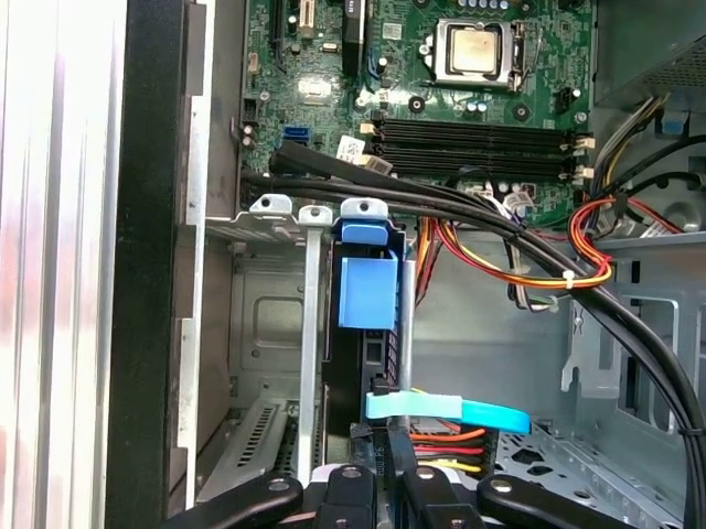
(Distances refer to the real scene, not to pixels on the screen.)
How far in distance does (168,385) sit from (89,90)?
269mm

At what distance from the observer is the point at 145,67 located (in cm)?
14.1

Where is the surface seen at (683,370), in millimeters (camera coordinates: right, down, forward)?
(152, 47, 199)

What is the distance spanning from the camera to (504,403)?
325 millimetres

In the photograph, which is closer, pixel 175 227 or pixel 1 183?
pixel 175 227

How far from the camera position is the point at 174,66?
0.464 feet

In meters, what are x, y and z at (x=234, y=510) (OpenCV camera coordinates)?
(-0.026, 0.052, 0.093)

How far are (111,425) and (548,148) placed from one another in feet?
0.991

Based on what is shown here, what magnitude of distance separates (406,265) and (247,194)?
158 mm

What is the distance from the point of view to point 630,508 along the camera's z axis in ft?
0.686

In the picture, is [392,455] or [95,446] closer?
[392,455]

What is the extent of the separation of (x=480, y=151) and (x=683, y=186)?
16.3cm

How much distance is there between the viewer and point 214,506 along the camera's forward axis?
9.5 centimetres

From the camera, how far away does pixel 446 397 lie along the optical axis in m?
0.161

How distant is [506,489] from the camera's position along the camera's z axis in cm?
10.4

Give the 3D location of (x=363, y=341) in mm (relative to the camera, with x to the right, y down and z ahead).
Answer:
(4, 27, 167)

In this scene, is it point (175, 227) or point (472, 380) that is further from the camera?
point (472, 380)

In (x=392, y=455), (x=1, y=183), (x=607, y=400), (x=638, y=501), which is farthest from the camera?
(x=1, y=183)

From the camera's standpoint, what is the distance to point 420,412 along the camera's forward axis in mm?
161

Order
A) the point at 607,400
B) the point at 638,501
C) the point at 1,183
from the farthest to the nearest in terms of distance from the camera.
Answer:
the point at 1,183 > the point at 607,400 > the point at 638,501

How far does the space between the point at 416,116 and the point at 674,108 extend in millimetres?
193

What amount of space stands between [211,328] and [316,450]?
11.7 centimetres

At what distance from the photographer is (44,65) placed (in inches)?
12.16
